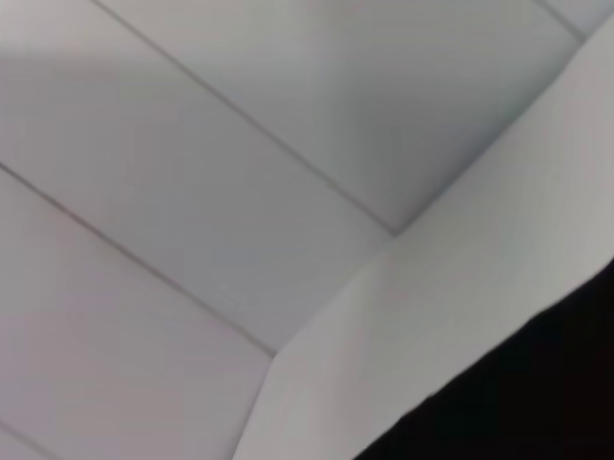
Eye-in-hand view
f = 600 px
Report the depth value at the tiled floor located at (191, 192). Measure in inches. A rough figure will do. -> 42 in.
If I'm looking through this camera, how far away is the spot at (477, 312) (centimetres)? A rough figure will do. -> 61 cm.
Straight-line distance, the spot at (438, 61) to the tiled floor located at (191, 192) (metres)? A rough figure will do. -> 0.48 m.
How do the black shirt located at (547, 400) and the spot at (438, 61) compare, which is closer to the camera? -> The black shirt located at (547, 400).
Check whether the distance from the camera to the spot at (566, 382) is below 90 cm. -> Yes.
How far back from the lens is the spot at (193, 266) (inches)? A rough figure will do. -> 45 in.
